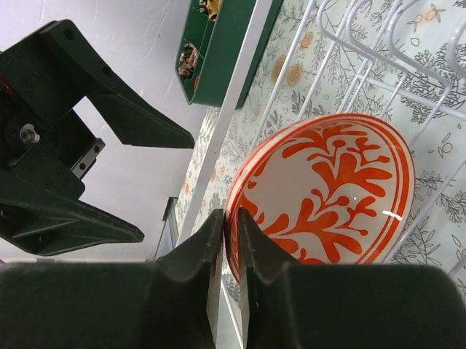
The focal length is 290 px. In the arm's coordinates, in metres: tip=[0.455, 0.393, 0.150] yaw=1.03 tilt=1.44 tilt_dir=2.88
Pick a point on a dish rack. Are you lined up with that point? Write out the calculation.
Dish rack: at (344, 36)
Spot straight below the gripper: (351, 229)
Gap right in the image ≈ -0.004 m
Gap up in the image ≈ 0.190 m
Image right, in the arm's axes = (cos(yaw), sin(yaw)) = (cos(1.03), sin(1.03)) = (0.515, 0.857)
Image up, in the arm's axes = (-sin(yaw), cos(yaw)) = (-0.857, 0.515)
Move = gap right × image right + gap up × image up = -0.004 × (0.515, 0.857) + 0.190 × (-0.857, 0.515) = (-0.165, 0.094) m
Target = tip + move = (0.455, 0.393) + (-0.165, 0.094) = (0.290, 0.487) m
Length of the move = √((-0.165)² + 0.094²) = 0.190 m
Lined up (within 0.02 m)? 0.190 ≥ 0.02, so no
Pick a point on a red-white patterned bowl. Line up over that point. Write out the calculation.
Red-white patterned bowl: at (325, 185)
Spot straight below the gripper: (351, 229)
Gap right in the image ≈ 0.003 m
Gap up in the image ≈ 0.026 m
Image right, in the arm's axes = (cos(yaw), sin(yaw)) = (cos(1.03), sin(1.03)) = (0.515, 0.857)
Image up, in the arm's axes = (-sin(yaw), cos(yaw)) = (-0.857, 0.515)
Move = gap right × image right + gap up × image up = 0.003 × (0.515, 0.857) + 0.026 × (-0.857, 0.515) = (-0.021, 0.016) m
Target = tip + move = (0.455, 0.393) + (-0.021, 0.016) = (0.434, 0.409) m
Length of the move = √((-0.021)² + 0.016²) = 0.026 m
Already lined up (within 0.02 m)? 0.026 ≥ 0.02, so no
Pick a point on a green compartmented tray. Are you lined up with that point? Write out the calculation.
Green compartmented tray: at (217, 39)
Spot straight below the gripper: (351, 229)
Gap right in the image ≈ -0.136 m
Gap up in the image ≈ 0.280 m
Image right, in the arm's axes = (cos(yaw), sin(yaw)) = (cos(1.03), sin(1.03)) = (0.515, 0.857)
Image up, in the arm's axes = (-sin(yaw), cos(yaw)) = (-0.857, 0.515)
Move = gap right × image right + gap up × image up = -0.136 × (0.515, 0.857) + 0.280 × (-0.857, 0.515) = (-0.310, 0.028) m
Target = tip + move = (0.455, 0.393) + (-0.310, 0.028) = (0.145, 0.421) m
Length of the move = √((-0.310)² + 0.028²) = 0.311 m
Lined up (within 0.02 m)? 0.311 ≥ 0.02, so no
